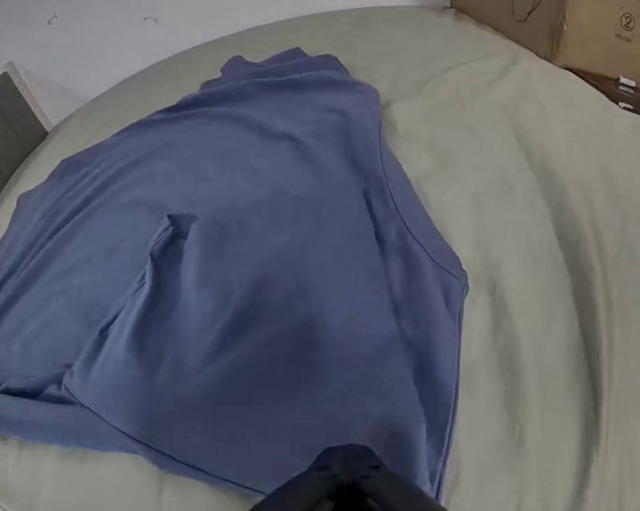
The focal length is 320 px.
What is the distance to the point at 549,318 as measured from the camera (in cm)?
14.6

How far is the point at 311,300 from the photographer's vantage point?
178mm

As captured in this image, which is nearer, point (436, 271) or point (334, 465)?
point (334, 465)

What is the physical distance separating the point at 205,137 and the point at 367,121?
7.26 inches

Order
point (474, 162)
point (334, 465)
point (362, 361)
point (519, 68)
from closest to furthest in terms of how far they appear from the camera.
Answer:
point (334, 465), point (362, 361), point (474, 162), point (519, 68)

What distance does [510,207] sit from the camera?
20.1cm

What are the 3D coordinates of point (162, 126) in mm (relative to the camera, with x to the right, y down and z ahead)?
(-229, -197, 413)

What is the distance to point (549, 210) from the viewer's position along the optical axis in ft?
0.637

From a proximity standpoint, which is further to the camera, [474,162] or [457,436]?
[474,162]

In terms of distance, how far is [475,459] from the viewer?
0.367 feet

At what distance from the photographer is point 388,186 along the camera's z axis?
23.0 cm

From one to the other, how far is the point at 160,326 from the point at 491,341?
7.71 inches

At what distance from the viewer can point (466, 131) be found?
26.6 cm

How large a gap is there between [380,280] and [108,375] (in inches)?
7.03

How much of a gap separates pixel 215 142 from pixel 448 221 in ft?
0.850

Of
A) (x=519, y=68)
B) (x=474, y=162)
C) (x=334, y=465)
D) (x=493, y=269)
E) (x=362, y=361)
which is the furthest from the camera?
(x=519, y=68)

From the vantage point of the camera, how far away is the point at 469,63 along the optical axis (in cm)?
38.7

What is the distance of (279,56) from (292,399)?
515mm

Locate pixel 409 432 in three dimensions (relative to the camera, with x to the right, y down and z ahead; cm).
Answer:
(4.1, 8.0, 12.4)

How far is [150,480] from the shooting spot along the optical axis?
13.3cm

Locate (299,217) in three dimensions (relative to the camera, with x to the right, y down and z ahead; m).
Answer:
(-0.015, -0.028, 0.226)

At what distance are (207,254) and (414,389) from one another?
0.158 metres
